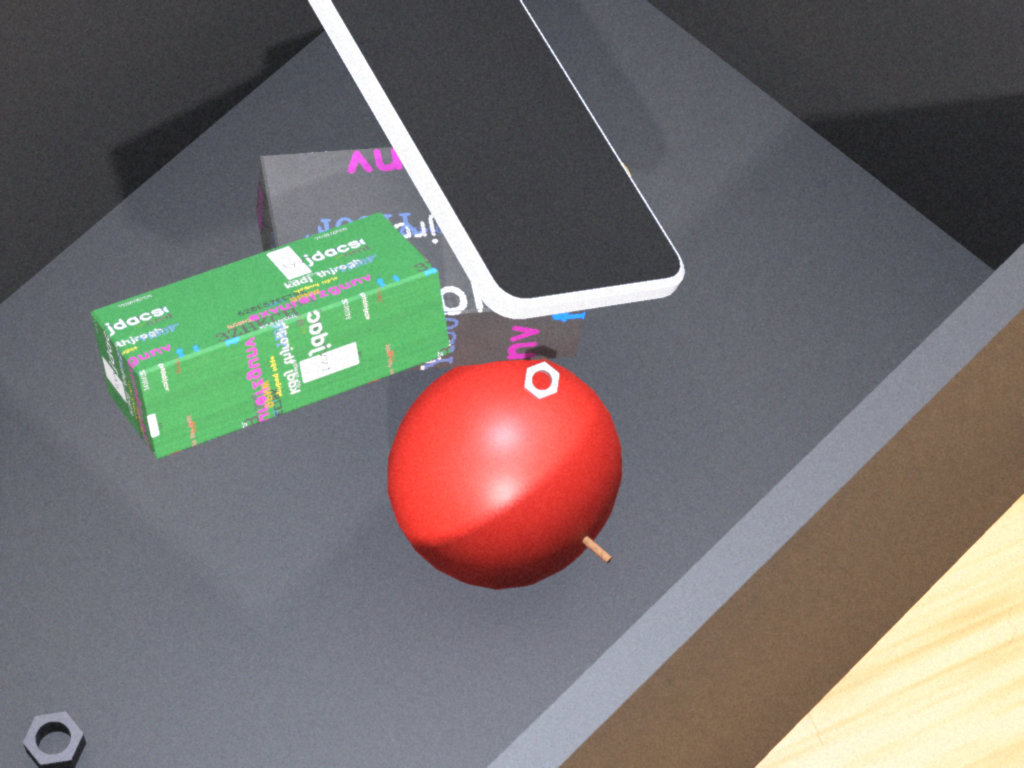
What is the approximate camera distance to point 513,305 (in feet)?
3.09

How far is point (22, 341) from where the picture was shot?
106.3 cm

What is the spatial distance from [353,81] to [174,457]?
154 millimetres

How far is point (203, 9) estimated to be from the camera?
104.6cm

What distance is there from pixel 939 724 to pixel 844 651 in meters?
0.04

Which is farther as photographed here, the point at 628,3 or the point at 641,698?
the point at 628,3

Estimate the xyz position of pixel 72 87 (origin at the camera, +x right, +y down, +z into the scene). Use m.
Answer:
(-0.137, -0.093, 1.014)

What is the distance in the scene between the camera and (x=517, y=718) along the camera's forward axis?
3.284ft

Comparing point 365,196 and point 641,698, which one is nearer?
point 641,698

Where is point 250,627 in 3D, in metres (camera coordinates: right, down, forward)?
(-0.082, 0.076, 1.015)

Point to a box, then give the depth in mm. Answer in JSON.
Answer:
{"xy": [270, 333], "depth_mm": 901}

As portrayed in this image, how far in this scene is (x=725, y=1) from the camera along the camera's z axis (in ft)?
3.56

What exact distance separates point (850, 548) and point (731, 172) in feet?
0.73

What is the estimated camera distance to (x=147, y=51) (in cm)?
103.6

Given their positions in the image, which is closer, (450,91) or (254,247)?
(450,91)

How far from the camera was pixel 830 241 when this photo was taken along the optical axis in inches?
42.58

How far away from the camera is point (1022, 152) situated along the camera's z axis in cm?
101.3

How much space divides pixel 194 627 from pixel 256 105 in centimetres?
19.4
